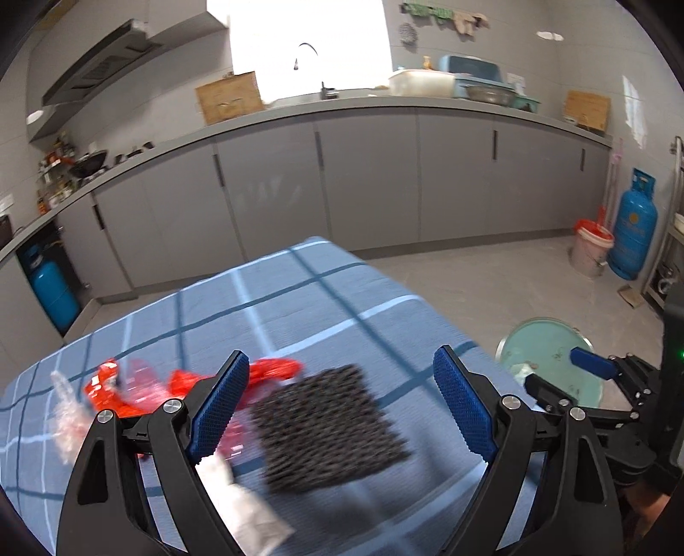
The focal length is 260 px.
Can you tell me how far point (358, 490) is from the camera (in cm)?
15.0

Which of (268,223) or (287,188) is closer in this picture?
(287,188)

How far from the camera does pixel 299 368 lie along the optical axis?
23.6 cm

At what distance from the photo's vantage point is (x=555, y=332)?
350 millimetres

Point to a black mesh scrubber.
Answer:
(328, 432)

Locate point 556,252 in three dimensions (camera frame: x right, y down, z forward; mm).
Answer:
(1322, -169, 1193)

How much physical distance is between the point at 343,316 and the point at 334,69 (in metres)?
1.575

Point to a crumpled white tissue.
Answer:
(247, 509)

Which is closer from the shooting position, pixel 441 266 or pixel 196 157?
pixel 196 157

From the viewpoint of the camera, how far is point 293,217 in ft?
3.732

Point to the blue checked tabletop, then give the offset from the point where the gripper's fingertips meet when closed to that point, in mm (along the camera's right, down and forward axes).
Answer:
(324, 308), offset (-17, -1, 194)

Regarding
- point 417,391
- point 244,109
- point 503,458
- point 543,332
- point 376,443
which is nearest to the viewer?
point 503,458

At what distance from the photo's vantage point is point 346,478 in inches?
6.29

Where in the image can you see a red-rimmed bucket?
(592, 250)

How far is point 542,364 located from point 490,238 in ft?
3.522

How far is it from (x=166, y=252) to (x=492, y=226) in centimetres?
174.0

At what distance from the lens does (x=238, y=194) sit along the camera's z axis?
1.043m

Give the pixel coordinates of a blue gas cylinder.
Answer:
(633, 231)

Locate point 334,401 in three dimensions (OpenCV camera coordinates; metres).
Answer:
(-0.004, 0.100, 0.205)

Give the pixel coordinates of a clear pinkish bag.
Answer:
(63, 411)

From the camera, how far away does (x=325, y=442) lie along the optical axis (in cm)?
17.4

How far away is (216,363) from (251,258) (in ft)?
3.373

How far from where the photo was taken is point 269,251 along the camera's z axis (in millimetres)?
1223
